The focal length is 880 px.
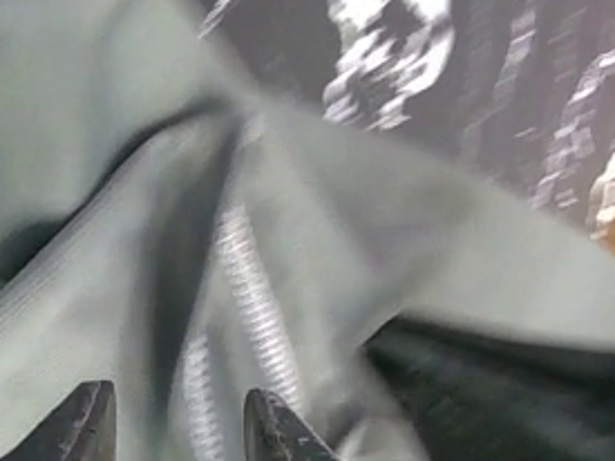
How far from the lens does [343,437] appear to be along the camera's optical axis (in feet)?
0.932

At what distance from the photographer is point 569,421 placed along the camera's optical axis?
0.240 m

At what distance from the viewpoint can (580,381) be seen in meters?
0.253

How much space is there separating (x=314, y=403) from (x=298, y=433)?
147 mm

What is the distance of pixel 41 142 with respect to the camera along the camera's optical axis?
0.566ft

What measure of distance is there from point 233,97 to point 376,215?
0.092m

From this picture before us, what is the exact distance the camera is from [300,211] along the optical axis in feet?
0.773

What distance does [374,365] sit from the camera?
0.273 metres

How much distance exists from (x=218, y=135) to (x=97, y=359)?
0.197 feet

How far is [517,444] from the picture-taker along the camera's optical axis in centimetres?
25.1

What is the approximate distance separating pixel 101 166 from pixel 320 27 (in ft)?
0.282

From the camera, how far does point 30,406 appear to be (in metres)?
0.185

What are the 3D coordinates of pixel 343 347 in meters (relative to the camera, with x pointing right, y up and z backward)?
(0.010, -0.036, -0.266)

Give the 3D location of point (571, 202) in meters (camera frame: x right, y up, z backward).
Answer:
(0.116, 0.012, -0.407)

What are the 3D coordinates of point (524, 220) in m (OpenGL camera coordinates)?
(0.087, 0.003, -0.371)

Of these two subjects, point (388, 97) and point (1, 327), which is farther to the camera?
point (388, 97)

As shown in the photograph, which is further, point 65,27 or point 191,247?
point 191,247

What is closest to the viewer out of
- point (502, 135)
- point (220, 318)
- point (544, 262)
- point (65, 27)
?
point (65, 27)

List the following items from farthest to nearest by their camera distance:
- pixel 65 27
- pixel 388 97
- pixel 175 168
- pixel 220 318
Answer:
pixel 388 97 → pixel 220 318 → pixel 175 168 → pixel 65 27

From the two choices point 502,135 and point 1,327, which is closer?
point 1,327

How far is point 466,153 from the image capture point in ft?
1.052

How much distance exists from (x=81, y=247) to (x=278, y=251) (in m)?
0.064

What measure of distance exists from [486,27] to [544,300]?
5.81 inches
